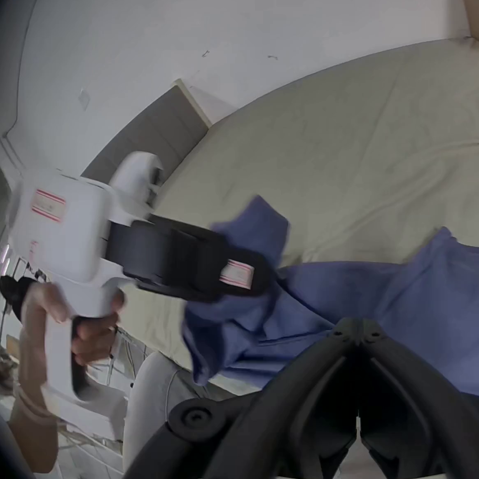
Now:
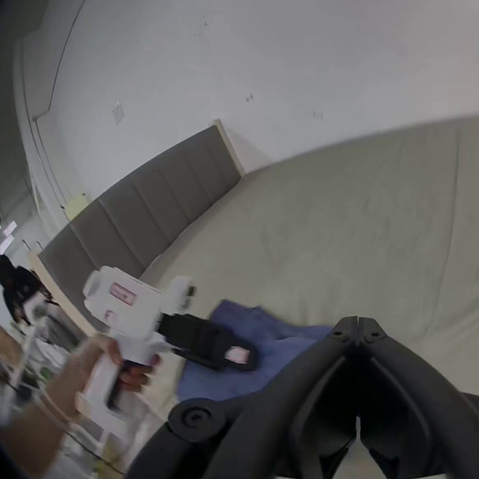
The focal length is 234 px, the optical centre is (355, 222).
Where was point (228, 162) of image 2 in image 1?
[194, 118]
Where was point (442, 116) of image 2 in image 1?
[397, 45]
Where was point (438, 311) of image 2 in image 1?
[342, 207]
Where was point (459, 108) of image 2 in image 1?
[414, 35]
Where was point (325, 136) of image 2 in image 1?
[283, 77]
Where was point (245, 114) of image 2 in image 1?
[204, 69]
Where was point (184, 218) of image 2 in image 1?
hidden
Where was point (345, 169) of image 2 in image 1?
[295, 103]
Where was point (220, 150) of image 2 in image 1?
[185, 108]
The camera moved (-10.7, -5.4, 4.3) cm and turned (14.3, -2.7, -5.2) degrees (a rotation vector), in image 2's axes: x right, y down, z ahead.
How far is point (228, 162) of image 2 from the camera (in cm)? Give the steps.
Same point in image 1: (194, 118)
Lens distortion: too large to triangulate
Depth by eye ≈ 119.2 cm
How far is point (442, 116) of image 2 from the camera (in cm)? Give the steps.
Same point in image 1: (397, 45)
Lens distortion: too large to triangulate
Depth by eye ≈ 96.8 cm
